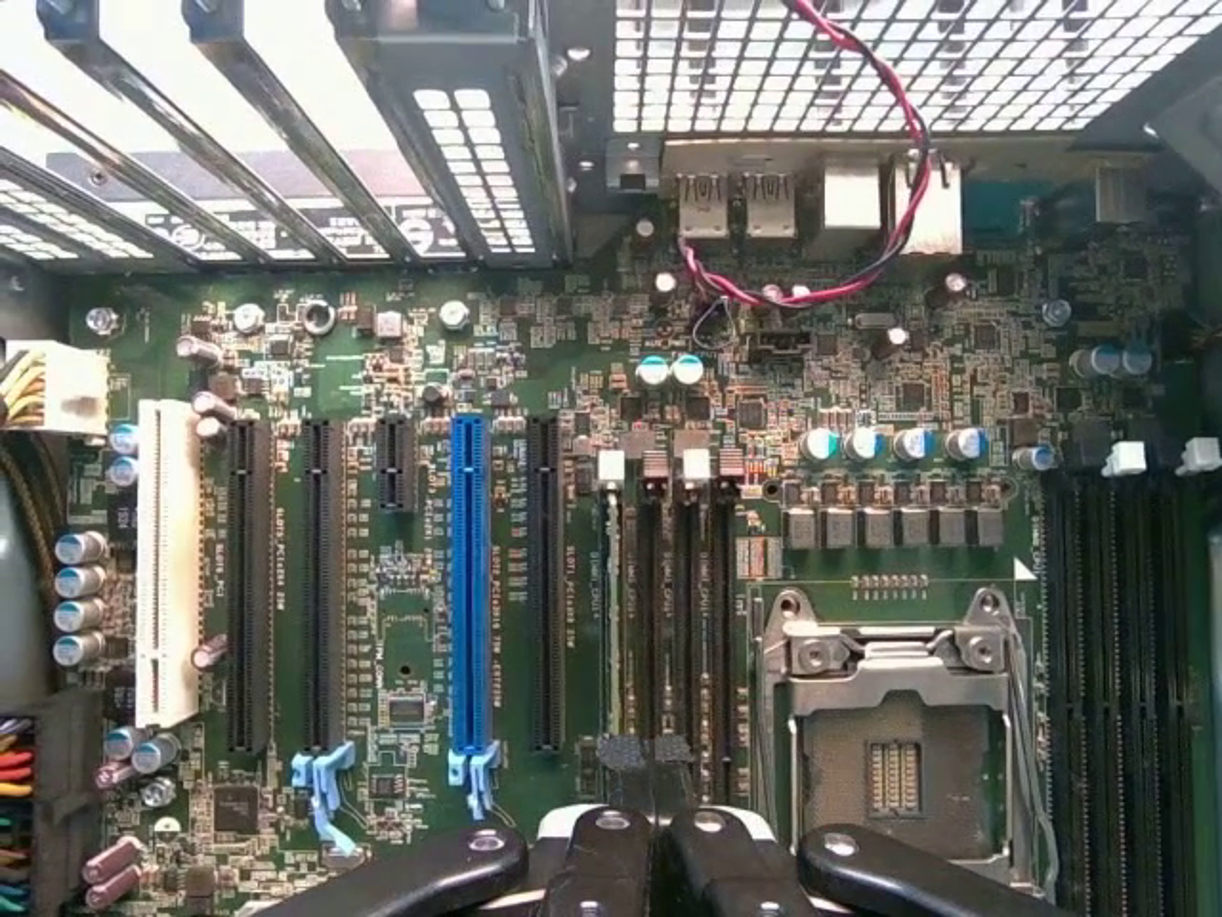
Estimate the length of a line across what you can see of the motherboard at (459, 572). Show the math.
True size ≈ 26.8 cm
Endpoints: (105, 581), (1052, 557)
Size in the image = sqrt((1052 - 105)^2 + (581 - 557)^2) = 947 px
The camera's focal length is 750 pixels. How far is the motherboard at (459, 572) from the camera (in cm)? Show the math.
Depth = focal length * true size / size in the image = 750 * 26.8 / 947 = 21.2 cm
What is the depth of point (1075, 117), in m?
0.171
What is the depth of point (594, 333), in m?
0.214
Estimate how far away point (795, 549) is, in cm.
21.1
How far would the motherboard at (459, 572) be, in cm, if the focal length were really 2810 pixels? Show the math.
Depth = focal length * true size / size in the image = 2810 * 26.8 / 947 = 79.5 cm
